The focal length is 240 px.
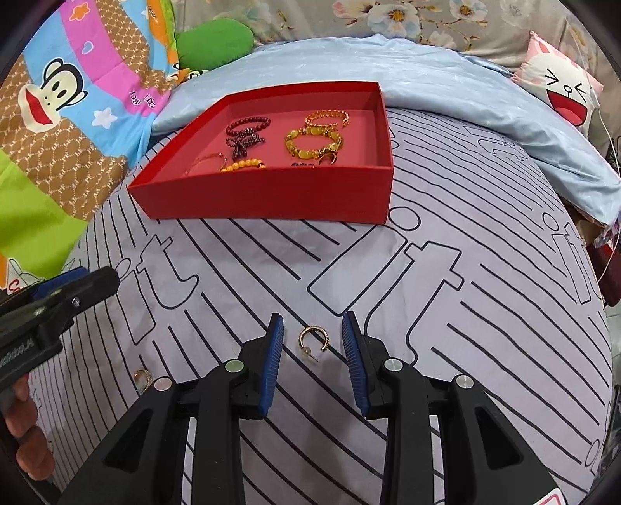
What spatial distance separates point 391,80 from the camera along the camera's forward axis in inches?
11.89

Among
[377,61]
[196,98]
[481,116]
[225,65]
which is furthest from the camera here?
[225,65]

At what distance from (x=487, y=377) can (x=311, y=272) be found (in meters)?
0.134

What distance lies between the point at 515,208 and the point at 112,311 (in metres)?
0.392

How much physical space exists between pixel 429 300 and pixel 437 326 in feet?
0.058

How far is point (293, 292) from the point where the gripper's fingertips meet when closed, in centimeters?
3.1

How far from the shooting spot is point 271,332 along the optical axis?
0.103 m

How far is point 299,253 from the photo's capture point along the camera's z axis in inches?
6.60

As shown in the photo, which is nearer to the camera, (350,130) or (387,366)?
(387,366)

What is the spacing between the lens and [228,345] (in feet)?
0.452

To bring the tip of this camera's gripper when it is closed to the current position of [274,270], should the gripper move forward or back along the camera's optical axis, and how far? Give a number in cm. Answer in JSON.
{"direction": "forward", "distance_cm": 3.4}

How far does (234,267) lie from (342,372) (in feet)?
0.342

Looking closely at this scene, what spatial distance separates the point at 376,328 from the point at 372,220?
0.078 m

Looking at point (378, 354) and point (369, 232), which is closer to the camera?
point (378, 354)

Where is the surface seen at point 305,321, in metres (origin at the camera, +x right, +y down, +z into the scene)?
(-0.004, 0.036, 0.141)

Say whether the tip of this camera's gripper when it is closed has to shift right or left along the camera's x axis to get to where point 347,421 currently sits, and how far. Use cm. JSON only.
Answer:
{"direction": "right", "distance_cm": 1.8}

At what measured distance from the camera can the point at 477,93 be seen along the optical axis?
0.963 feet

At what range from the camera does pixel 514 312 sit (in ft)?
0.387

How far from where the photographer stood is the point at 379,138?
22.8cm

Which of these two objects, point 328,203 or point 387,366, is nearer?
point 387,366

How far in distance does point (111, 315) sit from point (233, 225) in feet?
0.476

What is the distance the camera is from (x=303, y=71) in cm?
37.6

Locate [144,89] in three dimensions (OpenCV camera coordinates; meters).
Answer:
(-0.450, -0.462, 0.398)

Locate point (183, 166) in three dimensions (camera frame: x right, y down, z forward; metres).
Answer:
(-0.161, -0.120, 0.255)

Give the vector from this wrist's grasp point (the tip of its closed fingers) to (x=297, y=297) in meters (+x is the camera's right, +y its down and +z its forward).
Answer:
(-0.010, -0.014, 0.021)

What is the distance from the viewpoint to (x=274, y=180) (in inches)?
6.00

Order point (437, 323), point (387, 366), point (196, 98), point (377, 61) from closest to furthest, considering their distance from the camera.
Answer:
point (387, 366) < point (437, 323) < point (196, 98) < point (377, 61)
